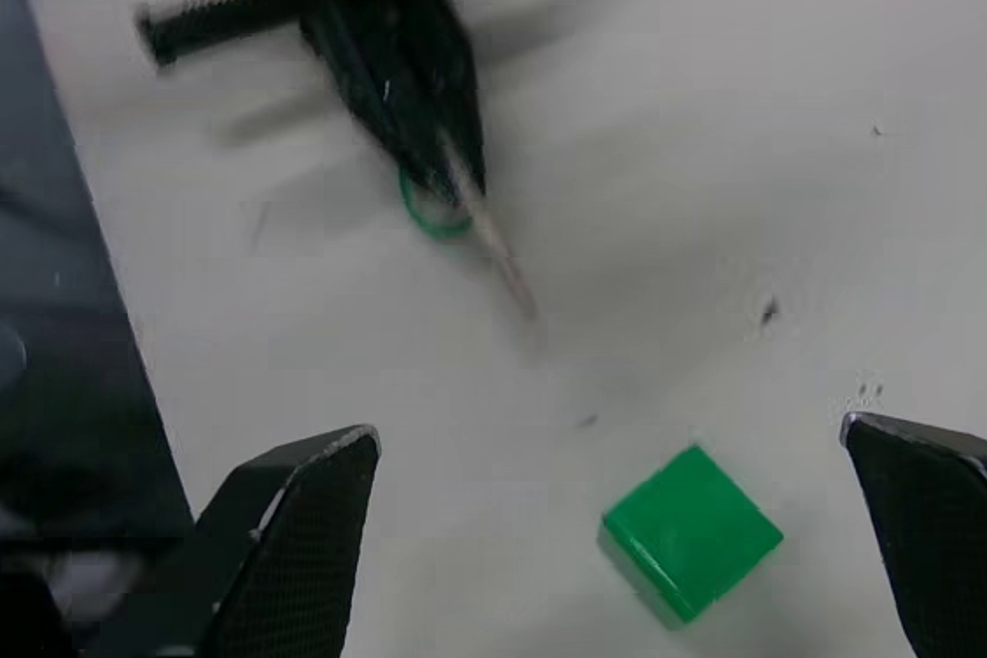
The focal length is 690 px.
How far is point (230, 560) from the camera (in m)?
0.061
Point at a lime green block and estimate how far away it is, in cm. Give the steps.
Location: (685, 529)
Opposite edges: (639, 487), (733, 586)
Size in pixels = sqrt((733 - 639)^2 + (586 - 487)^2) = 137 px
True size ≈ 2.9 cm
Depth = focal length * true size / size in pixels = 690 * 2.9 / 137 = 14.6 cm
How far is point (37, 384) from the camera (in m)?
0.372
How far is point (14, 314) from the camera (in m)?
0.379
